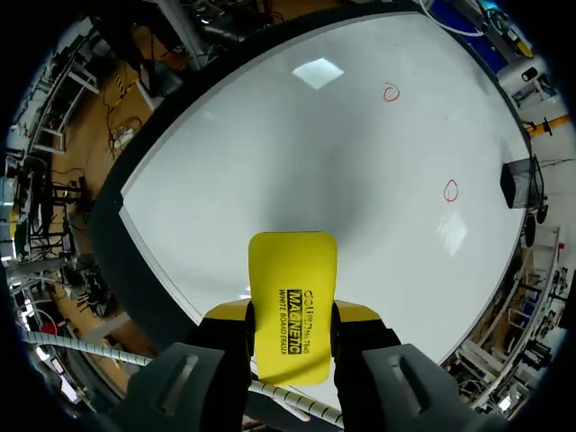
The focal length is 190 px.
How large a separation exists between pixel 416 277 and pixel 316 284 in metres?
0.176

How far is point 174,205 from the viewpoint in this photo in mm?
189

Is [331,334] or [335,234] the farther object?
[335,234]

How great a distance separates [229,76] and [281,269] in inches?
9.77

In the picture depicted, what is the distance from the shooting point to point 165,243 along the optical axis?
18.9cm

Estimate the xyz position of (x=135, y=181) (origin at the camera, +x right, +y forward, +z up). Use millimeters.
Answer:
(-214, 189, 53)

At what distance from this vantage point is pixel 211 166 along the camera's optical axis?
0.618ft

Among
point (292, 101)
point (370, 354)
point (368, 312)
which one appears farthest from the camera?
point (292, 101)

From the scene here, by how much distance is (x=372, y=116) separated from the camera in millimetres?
188

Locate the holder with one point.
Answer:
(517, 184)

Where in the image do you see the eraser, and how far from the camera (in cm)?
[292, 298], 8.9 cm

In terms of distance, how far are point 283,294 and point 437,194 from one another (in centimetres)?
22.6

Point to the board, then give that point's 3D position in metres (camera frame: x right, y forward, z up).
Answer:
(297,162), at (0.005, 0.188, 0.059)

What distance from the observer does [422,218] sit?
18.9 cm

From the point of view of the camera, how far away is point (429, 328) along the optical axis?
19.1cm

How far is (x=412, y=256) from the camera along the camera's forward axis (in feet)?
0.623

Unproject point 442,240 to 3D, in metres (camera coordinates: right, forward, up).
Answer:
(0.195, 0.190, -0.027)

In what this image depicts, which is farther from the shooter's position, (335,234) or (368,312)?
(335,234)

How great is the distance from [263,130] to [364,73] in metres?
0.165

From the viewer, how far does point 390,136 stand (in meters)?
0.188
